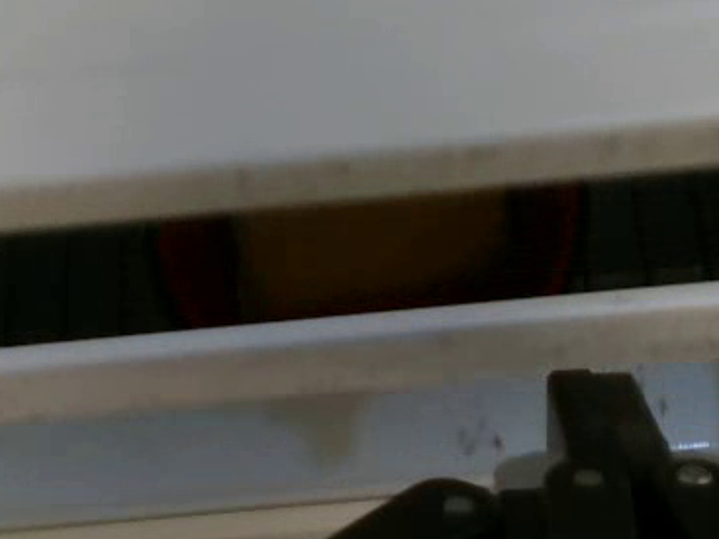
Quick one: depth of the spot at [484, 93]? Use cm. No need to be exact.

approx. 19 centimeters

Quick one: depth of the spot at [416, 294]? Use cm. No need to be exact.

approx. 43 centimeters

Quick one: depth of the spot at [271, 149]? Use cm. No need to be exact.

approx. 19 centimeters

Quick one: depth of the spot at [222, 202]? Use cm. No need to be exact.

approx. 20 centimeters

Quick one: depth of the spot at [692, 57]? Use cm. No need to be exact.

approx. 19 centimeters

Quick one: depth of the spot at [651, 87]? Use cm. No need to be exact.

approx. 19 centimeters

